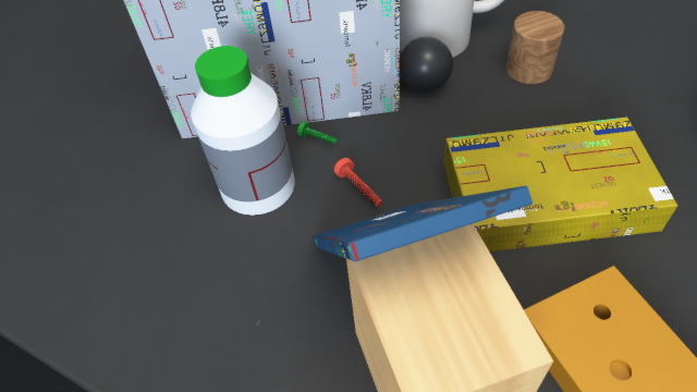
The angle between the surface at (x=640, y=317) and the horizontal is 0 degrees.
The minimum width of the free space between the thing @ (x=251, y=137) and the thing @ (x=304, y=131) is 2.5 centimetres.
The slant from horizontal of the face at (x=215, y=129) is 58 degrees.
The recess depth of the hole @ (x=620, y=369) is 0.4 centimetres.
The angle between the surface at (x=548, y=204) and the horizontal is 0 degrees.
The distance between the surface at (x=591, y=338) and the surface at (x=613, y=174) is 11.2 centimetres.
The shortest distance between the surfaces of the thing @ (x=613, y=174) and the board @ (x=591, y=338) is 3.0 centimetres.
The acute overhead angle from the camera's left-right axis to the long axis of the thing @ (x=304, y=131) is 30 degrees.
